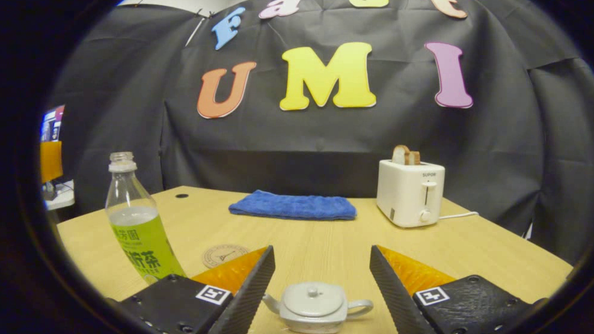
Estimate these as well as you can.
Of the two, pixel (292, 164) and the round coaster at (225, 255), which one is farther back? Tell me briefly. It's pixel (292, 164).
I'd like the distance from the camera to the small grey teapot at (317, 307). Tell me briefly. That's 117mm.
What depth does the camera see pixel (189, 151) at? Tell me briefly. 851mm, roughly.
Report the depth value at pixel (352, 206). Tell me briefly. I'd say 500mm.
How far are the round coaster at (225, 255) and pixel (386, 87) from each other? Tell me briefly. roughly 707mm
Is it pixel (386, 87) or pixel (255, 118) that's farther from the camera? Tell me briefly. Pixel (255, 118) is more distant.
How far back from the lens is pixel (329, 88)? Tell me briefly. Close to 632mm.
